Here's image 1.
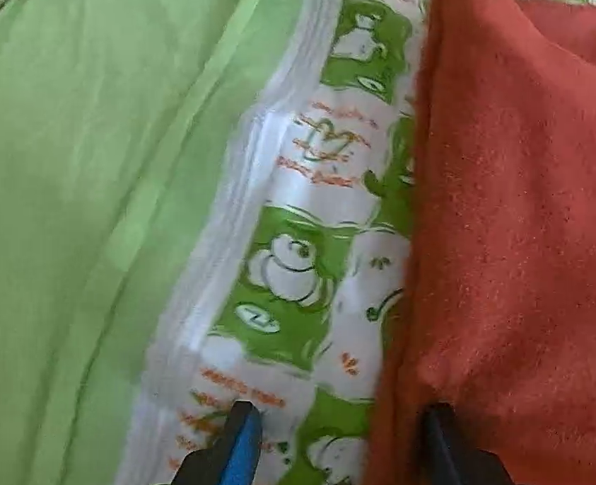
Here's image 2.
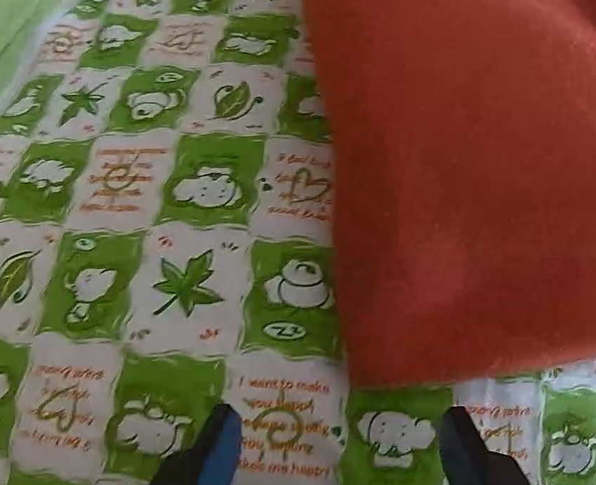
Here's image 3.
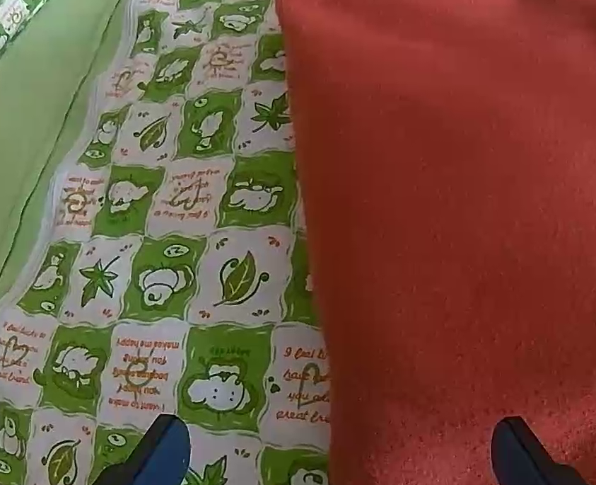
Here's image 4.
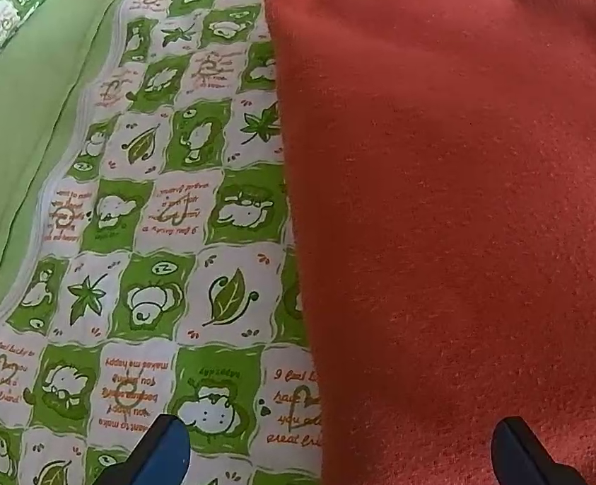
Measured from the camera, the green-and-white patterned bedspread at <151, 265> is 20.5 centimetres away.
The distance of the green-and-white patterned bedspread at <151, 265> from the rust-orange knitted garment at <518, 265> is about 16.2 centimetres.
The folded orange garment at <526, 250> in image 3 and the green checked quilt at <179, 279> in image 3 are 15.1 centimetres apart.
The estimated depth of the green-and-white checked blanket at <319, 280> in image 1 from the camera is 13.1 centimetres.
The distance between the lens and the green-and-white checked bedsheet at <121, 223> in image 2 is 16.7 centimetres.
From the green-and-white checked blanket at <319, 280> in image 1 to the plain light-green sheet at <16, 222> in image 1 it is 12.0 centimetres.
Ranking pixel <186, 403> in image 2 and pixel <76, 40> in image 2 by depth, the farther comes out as pixel <76, 40> in image 2.
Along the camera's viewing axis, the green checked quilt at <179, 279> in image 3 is 20.2 centimetres out.
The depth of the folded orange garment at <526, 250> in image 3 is 13.5 centimetres.
